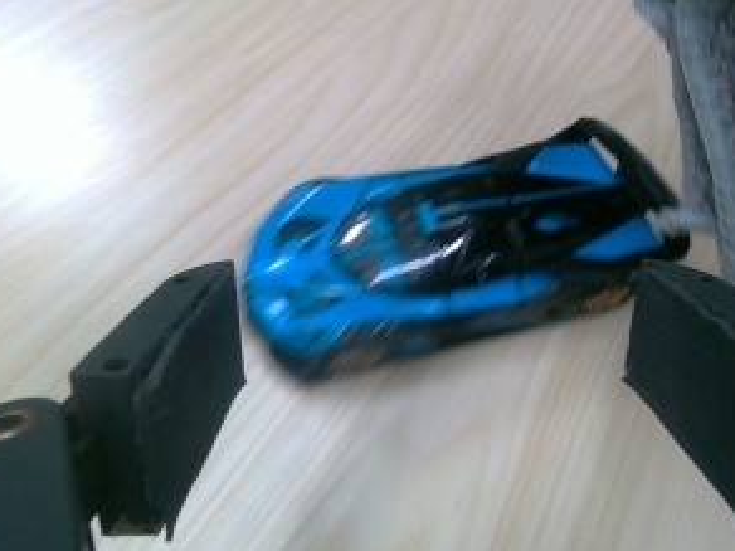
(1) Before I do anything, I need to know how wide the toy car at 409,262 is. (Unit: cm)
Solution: 6.0
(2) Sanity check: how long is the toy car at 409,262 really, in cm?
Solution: 15.0
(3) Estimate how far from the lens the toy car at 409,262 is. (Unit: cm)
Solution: 17.6
